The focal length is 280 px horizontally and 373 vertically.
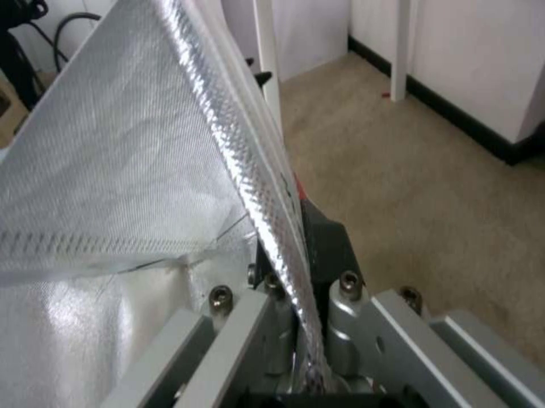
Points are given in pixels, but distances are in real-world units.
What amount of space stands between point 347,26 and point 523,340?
1.249 metres

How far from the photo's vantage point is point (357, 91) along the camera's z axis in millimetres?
1229

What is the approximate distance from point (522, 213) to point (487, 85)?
306mm

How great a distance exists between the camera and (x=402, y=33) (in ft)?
3.291

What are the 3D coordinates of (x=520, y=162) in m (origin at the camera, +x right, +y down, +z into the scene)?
(0.739, -0.096, 0.818)

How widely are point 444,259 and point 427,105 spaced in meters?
0.565

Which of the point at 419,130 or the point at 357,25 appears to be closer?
the point at 419,130

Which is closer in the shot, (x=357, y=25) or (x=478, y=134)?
(x=478, y=134)

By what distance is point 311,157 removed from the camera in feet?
3.426

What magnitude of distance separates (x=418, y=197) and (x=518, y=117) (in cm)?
31.1

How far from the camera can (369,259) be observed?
2.392ft

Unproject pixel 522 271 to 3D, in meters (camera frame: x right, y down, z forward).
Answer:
(0.581, 0.118, 0.639)

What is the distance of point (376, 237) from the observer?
0.768 metres

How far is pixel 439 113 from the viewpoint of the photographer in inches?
40.23

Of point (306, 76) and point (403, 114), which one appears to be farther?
point (306, 76)

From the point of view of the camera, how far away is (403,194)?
848 millimetres

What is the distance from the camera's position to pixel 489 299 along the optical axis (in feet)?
2.024
